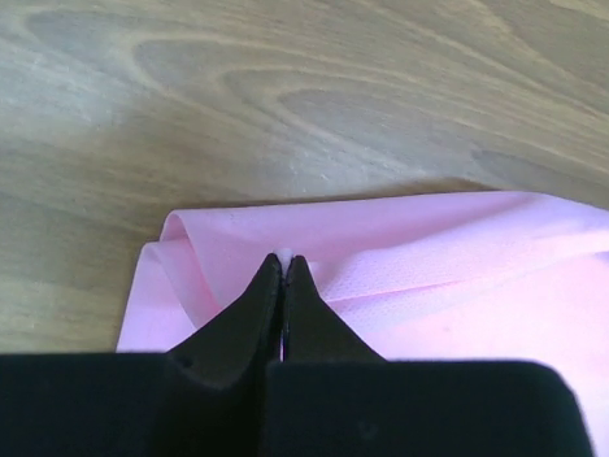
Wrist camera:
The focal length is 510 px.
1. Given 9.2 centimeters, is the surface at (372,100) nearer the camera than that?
no
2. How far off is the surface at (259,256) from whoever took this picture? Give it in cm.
As far as I can tell, the surface at (259,256) is 19.9 centimeters from the camera.
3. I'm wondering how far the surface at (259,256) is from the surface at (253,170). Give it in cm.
The distance from the surface at (253,170) to the surface at (259,256) is 3.4 centimeters.
